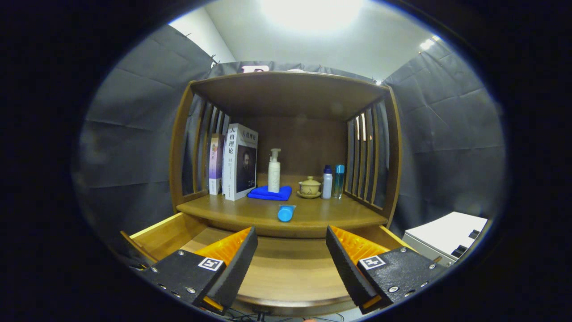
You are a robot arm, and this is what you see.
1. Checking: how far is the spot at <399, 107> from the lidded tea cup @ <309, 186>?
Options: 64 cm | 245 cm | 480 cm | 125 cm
125 cm
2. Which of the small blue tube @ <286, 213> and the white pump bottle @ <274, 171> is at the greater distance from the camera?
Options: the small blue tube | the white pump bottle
the white pump bottle
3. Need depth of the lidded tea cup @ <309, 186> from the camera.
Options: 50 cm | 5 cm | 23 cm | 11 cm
50 cm
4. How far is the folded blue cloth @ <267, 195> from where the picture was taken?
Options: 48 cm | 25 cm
48 cm
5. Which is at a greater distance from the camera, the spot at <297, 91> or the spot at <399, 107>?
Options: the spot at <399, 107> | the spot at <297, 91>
the spot at <399, 107>
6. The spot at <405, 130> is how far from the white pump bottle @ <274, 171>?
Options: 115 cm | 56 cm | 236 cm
115 cm
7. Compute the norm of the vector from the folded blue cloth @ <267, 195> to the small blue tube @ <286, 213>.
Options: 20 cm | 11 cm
20 cm
